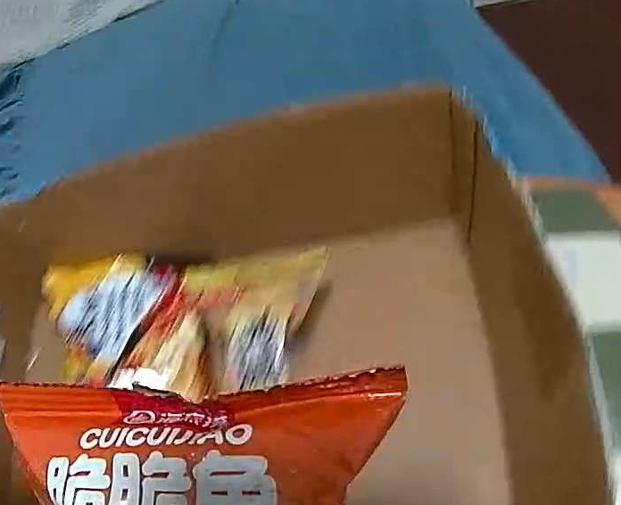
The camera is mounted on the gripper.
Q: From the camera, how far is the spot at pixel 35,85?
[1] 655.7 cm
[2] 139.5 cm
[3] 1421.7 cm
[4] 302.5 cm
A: [2] 139.5 cm
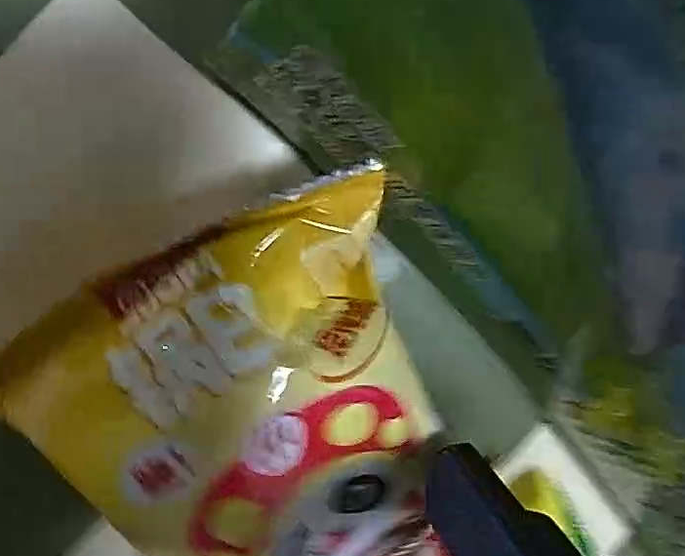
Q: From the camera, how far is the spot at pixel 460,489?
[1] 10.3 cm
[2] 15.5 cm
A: [1] 10.3 cm
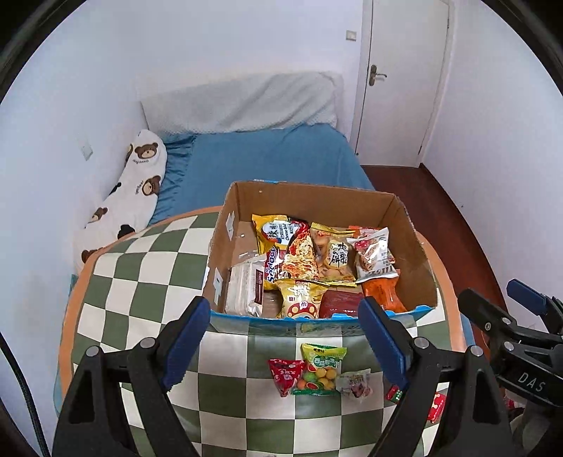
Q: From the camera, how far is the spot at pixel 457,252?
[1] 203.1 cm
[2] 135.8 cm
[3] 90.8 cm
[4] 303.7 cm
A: [2] 135.8 cm
